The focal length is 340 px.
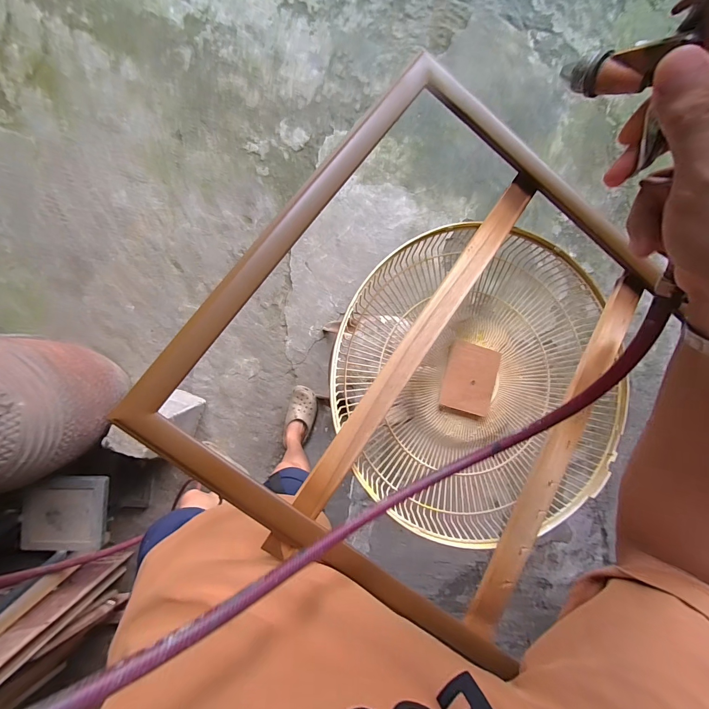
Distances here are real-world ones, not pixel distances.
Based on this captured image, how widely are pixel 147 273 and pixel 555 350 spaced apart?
136.5 cm

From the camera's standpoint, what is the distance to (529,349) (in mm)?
553

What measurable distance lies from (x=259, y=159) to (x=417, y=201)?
0.665 meters

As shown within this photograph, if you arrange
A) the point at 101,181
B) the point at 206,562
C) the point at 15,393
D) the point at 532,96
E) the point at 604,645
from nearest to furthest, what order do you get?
the point at 604,645 < the point at 206,562 < the point at 15,393 < the point at 101,181 < the point at 532,96

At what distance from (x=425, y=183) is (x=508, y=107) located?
500mm

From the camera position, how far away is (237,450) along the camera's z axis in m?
1.340

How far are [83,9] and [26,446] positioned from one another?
1.572 meters

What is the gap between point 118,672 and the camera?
0.577 feet

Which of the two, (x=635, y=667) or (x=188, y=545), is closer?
(x=635, y=667)

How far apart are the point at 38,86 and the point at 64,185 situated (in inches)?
14.29

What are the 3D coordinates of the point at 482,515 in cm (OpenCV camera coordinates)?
(19.2, 24.2, 51.0)

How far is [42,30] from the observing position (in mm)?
1222

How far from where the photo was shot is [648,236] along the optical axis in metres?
0.199

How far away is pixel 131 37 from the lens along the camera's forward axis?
4.154 feet

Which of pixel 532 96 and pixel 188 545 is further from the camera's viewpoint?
pixel 532 96

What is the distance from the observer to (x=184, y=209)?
1.297 meters

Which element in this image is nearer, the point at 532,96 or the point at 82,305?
the point at 82,305

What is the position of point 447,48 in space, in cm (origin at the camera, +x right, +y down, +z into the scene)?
(39.8, -131.6, 145.5)

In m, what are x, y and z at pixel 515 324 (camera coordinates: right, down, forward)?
(0.262, -0.049, 0.551)

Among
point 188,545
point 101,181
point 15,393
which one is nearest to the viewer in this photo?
point 188,545

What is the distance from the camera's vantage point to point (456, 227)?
18.55 inches

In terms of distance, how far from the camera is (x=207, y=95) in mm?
1297

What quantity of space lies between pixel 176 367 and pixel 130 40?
1.621 m
